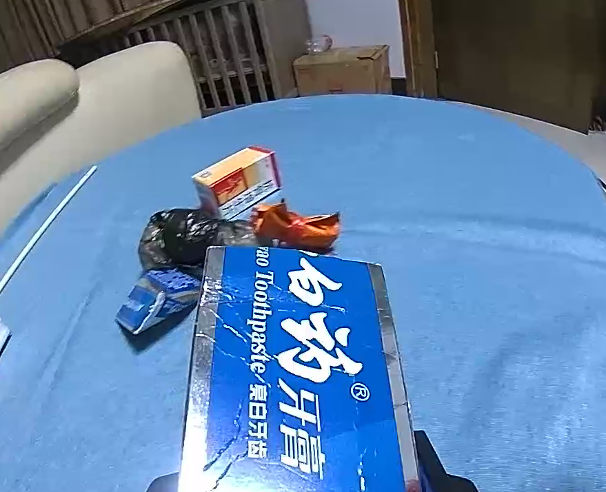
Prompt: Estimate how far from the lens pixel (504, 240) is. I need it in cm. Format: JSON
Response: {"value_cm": 34.4}

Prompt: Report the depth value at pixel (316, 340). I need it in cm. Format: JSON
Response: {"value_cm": 10.4}

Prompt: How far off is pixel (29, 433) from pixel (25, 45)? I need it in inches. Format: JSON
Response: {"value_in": 162.8}

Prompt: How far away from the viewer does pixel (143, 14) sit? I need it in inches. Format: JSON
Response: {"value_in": 77.8}

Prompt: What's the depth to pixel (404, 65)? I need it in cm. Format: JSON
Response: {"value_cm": 243.0}

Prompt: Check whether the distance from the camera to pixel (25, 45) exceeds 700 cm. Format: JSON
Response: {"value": false}

